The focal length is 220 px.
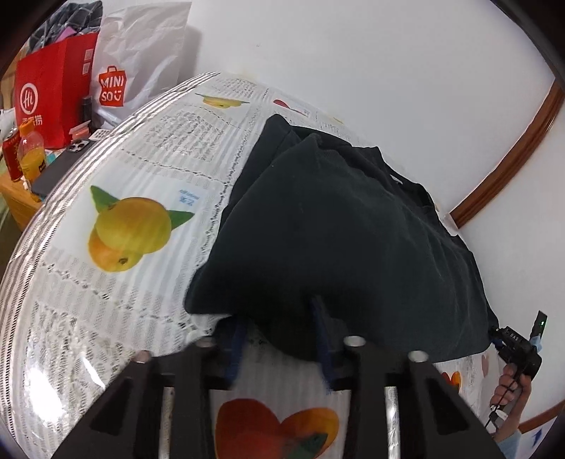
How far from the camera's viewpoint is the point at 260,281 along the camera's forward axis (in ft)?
0.36

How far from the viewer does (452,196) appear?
602mm

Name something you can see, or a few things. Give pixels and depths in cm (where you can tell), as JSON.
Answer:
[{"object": "fruit-printed tablecloth", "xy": [148, 169], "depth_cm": 14.7}, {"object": "white bag", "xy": [141, 59]}, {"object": "dark T-shirt", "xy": [338, 226], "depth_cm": 15.0}, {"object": "red bag", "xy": [53, 95]}]

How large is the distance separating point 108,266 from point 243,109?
0.28 m

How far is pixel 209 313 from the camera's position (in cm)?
10.7

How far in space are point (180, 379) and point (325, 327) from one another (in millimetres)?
61

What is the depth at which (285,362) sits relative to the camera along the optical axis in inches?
4.60

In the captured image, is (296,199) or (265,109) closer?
(296,199)

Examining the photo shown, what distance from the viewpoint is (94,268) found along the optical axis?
0.09m

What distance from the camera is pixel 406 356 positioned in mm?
65

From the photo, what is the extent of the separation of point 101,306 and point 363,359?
12.7 cm

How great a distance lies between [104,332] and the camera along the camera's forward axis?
0.08 metres

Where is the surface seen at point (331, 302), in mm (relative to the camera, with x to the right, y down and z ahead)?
(32, 35, 125)

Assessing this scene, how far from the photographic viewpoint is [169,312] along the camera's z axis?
0.10 meters

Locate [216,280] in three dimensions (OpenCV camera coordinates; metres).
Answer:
(-0.031, 0.019, 0.106)

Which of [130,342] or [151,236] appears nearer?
[130,342]

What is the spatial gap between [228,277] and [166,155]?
13.3cm

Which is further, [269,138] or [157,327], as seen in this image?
[269,138]
